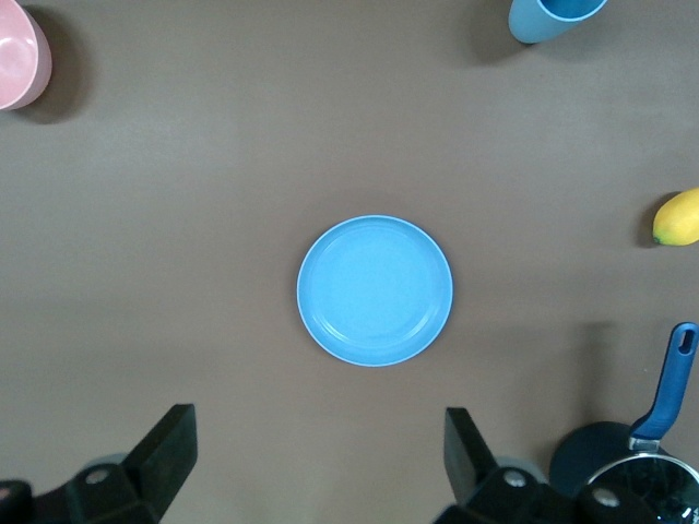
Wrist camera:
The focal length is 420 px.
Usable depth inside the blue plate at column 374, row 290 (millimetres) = 13
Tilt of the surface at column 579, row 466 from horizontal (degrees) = 84
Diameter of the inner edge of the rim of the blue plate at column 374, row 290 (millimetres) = 185
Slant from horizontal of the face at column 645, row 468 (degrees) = 12
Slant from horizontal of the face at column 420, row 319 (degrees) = 16
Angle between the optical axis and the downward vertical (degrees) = 10
